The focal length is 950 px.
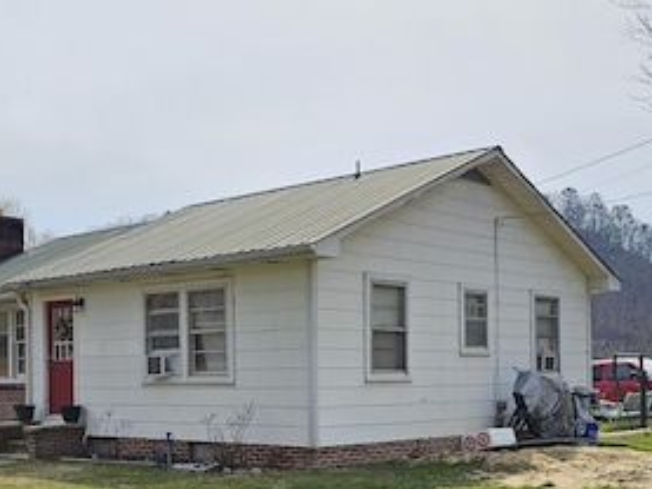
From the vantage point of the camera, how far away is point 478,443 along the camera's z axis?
1421cm

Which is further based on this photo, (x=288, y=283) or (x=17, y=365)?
(x=17, y=365)

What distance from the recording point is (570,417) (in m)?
15.2

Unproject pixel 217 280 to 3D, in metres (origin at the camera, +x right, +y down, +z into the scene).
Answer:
(-1.53, 0.52, 13.29)

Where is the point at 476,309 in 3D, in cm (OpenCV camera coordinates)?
(233, 104, 1509)

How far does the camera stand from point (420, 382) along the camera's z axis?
13720 millimetres

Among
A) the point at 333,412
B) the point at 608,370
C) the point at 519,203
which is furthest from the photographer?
the point at 608,370

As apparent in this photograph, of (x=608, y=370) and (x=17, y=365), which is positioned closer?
(x=17, y=365)

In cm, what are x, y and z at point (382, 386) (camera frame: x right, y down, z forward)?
(77, 198, 1312)

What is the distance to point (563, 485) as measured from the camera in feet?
33.0

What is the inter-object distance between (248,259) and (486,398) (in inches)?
193

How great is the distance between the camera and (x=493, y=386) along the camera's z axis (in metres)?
15.1

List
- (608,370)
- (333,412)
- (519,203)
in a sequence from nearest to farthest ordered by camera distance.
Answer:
(333,412)
(519,203)
(608,370)

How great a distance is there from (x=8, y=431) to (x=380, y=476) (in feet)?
24.9

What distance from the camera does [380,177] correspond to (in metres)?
15.5

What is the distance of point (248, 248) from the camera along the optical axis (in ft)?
41.2

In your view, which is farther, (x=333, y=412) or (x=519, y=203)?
(x=519, y=203)

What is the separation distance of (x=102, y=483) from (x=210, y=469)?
1858mm

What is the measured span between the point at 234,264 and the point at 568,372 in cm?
710

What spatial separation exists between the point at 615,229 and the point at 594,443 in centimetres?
2704

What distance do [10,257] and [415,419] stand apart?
12516mm

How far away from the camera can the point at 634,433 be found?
18.5m

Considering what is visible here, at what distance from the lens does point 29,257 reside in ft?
69.1
